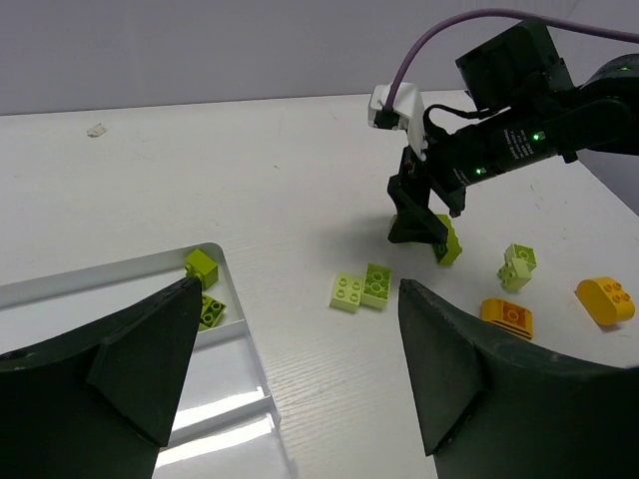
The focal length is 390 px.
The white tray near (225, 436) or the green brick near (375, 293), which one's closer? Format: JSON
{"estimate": "white tray"}

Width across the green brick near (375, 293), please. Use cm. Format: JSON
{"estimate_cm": 3.0}

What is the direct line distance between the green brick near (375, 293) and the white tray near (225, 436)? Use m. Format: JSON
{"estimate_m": 0.220}

